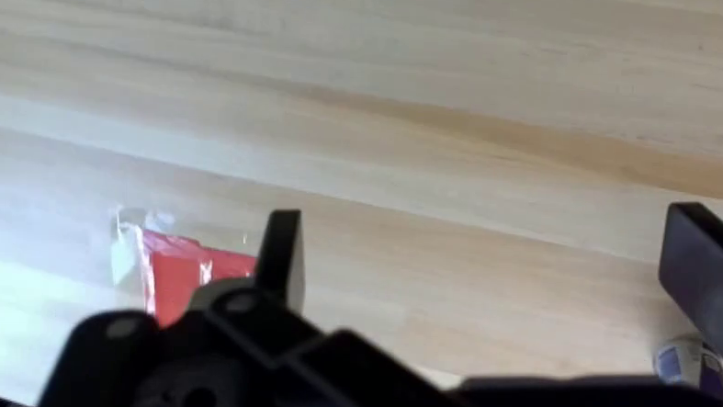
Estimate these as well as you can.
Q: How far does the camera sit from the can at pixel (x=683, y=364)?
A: Depth: 0.546 m.
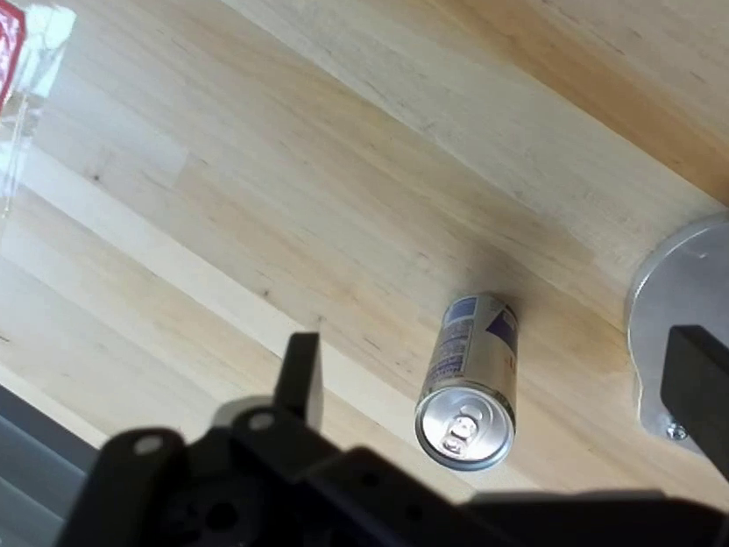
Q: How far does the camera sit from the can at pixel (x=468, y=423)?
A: Depth: 0.327 m.
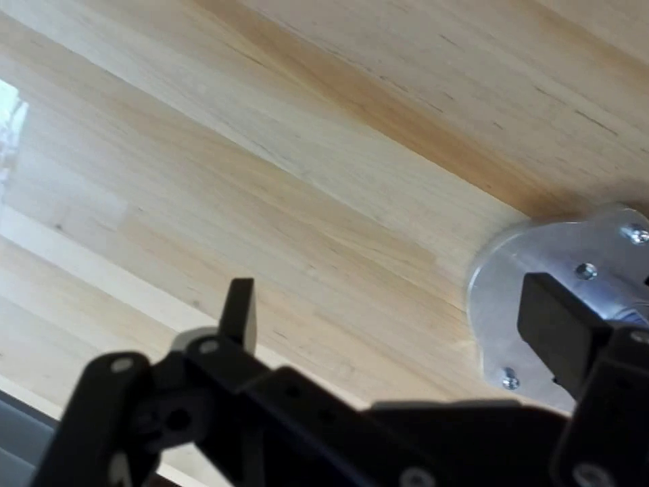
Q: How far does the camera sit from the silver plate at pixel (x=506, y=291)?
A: Depth: 0.425 m.
